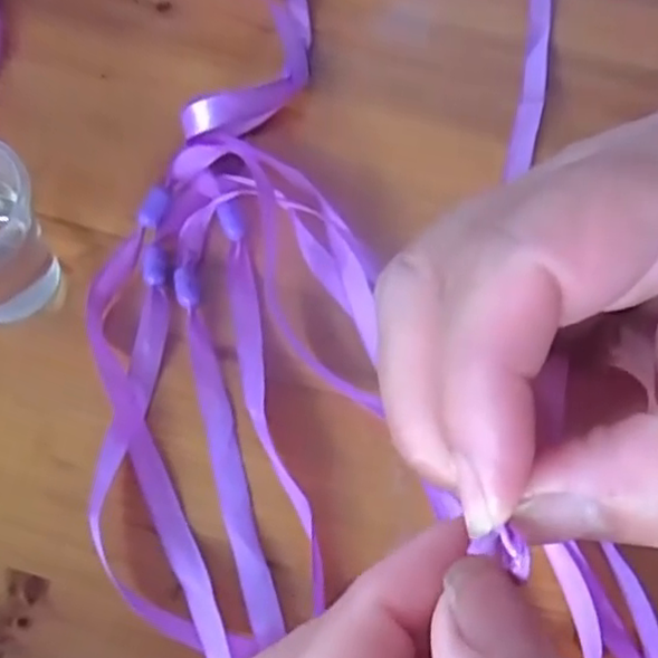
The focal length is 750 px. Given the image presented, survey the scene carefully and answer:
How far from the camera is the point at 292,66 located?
0.32m

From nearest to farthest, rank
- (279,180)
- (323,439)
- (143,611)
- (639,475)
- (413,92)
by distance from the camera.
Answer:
(639,475), (143,611), (323,439), (279,180), (413,92)

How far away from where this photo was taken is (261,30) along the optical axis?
1.123 ft

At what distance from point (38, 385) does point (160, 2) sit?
7.39 inches

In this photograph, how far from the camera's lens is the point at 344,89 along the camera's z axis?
1.068 feet

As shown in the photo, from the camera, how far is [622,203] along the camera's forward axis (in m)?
0.11

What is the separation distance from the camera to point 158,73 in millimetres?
334

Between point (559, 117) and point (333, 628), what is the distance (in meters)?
0.26

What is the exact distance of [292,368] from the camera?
0.27 metres

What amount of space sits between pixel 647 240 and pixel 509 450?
1.45 inches

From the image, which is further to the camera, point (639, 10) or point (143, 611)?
point (639, 10)

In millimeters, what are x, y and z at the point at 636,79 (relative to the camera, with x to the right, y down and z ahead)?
(128, -102, 319)

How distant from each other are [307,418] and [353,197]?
0.298 feet

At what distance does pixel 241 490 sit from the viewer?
0.24m

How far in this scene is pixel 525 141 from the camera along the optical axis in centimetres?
30.7

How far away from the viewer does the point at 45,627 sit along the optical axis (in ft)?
0.75

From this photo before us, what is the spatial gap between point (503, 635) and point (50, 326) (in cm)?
22.0

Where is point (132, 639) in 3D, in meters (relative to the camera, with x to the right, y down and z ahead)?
(-0.060, 0.095, 0.222)

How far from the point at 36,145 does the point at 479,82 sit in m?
0.18

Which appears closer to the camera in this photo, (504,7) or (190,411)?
(190,411)

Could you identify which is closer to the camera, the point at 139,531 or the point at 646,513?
the point at 646,513

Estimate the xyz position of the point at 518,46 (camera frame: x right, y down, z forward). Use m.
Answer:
(0.082, -0.119, 0.333)

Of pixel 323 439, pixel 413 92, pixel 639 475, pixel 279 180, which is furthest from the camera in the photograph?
pixel 413 92
